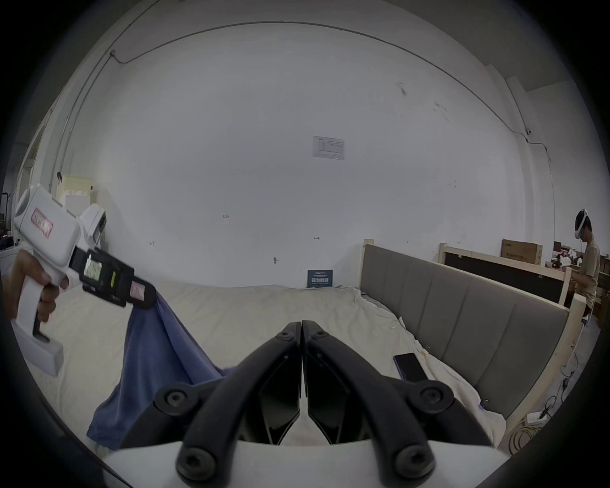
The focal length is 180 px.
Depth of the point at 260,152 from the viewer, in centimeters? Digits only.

108

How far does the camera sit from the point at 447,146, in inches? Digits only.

49

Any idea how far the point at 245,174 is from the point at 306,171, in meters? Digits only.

0.40

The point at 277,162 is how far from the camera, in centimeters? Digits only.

111

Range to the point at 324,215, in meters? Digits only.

1.19

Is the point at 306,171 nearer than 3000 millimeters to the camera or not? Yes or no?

yes

